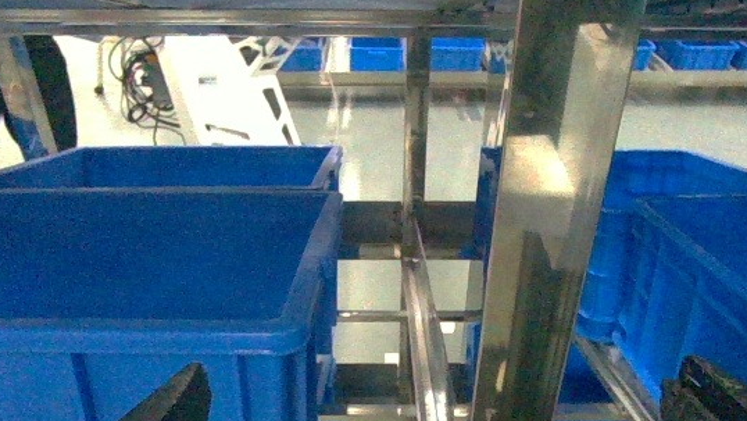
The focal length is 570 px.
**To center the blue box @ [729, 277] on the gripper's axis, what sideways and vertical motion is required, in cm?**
23.7 centimetres right, 16.0 centimetres down

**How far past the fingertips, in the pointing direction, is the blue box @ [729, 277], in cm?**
26.5 centimetres

